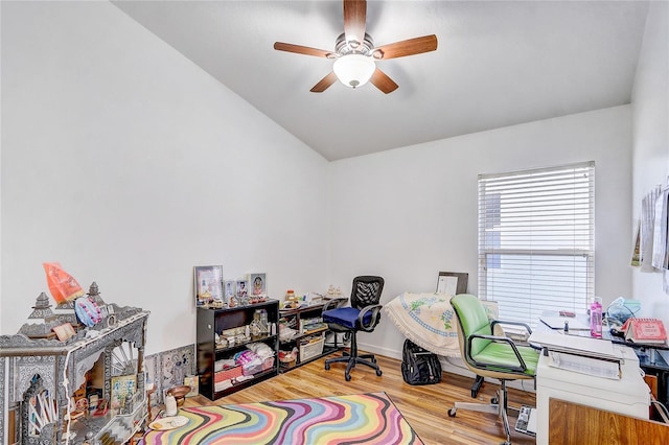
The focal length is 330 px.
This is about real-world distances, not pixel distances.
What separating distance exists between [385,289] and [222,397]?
2.09m

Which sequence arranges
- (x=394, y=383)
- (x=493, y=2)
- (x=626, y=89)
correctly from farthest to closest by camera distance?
(x=394, y=383)
(x=626, y=89)
(x=493, y=2)

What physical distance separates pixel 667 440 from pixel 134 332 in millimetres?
2780

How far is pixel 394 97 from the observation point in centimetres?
310

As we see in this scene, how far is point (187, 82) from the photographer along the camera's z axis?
10.1ft

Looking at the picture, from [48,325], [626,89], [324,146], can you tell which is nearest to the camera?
[48,325]

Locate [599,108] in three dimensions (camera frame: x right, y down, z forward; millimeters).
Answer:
(2213, -956, 2775)

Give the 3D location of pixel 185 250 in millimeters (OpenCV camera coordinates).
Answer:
(-1352, 252, 3018)

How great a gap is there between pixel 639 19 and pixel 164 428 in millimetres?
4113

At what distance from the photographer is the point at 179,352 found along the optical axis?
2945 mm

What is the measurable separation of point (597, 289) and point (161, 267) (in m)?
3.68

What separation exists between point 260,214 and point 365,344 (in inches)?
82.7

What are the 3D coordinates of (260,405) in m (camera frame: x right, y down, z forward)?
(-0.62, 1.55, 2.81)

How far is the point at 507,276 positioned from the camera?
10.6 ft

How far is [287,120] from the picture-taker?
3.82 metres

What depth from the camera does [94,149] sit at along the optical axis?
248 centimetres

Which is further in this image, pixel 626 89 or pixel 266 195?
pixel 266 195

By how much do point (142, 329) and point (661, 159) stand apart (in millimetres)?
3185

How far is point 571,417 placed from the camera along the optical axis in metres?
1.56

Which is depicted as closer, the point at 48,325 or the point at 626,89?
the point at 48,325

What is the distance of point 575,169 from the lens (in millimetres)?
2902

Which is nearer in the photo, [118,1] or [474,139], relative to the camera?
[118,1]

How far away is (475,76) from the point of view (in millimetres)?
2648
